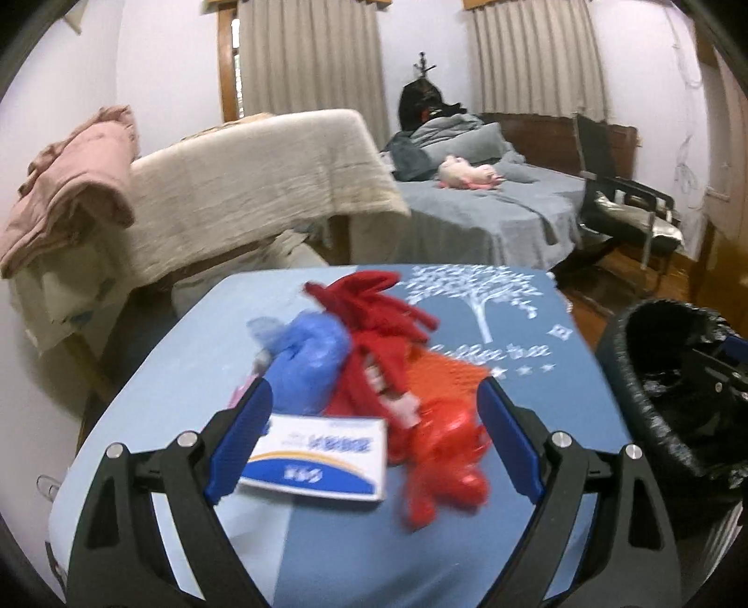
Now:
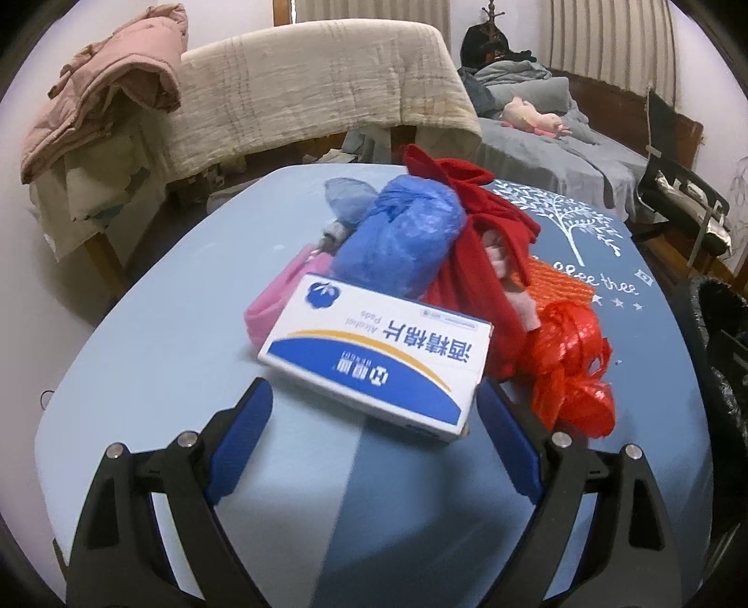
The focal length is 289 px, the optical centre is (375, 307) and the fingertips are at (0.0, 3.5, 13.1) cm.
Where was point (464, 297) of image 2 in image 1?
[357, 407]
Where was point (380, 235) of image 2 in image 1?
[283, 373]
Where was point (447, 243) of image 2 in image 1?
[335, 370]
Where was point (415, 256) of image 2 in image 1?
[311, 385]
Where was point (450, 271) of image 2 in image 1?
[344, 388]
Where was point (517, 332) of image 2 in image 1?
[398, 430]
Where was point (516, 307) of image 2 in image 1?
[394, 412]
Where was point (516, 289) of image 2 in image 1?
[395, 396]
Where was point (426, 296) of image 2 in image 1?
[328, 411]
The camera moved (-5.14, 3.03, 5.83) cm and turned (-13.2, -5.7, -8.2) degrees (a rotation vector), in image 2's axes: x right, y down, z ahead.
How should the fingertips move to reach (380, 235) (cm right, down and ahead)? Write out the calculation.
Match in image 1: (283, 373)
Lens distortion: too large to triangulate
Estimated depth ≈ 15.3 cm
Right of the camera = (x − centre x) × depth ÷ focal length = (380 − 375) × 15.3 ÷ 289 = 0.3 cm
Down from the camera = (y − centre y) × depth ÷ focal length = (235 − 307) × 15.3 ÷ 289 = -3.8 cm
Offset = (right, down, depth) − fingertips = (0.3, -3.8, 15.3) − (0.0, 3.5, 13.1) = (0.3, -7.3, 2.2) cm
If I closed now, would that point be between the fingertips? no
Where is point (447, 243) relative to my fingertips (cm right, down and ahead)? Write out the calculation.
Match in image 1: (335, 370)
Lens distortion: small
With the camera's turn undone = (335, 370) rotated by (13.2, 5.7, 8.2) degrees = (361, 298)
Shift in x = 361 − 447 = -86 px
Pixels from centre = 361 − 375 = -14 px
Depth = (focal length × move right − pixels from centre × move ahead) ÷ shift = (289 × (-5.14) − (-14) × 5.83) ÷ (-86) = (-1485.46 − (-81.62)) ÷ (-86) = -1403.84 ÷ (-86) = 16.3 cm
Right of the camera = (x − centre x) × depth ÷ focal length = (447 − 375) × 16.3 ÷ 289 = 4.1 cm
Down from the camera = (y − centre y) × depth ÷ focal length = (243 − 307) × 16.3 ÷ 289 = -3.6 cm
Offset = (right, down, depth) − fingertips = (4.1, -3.6, 16.3) − (0.0, 3.5, 13.1) = (4.1, -7.1, 3.2) cm
If I closed now, would that point be between the fingertips? no
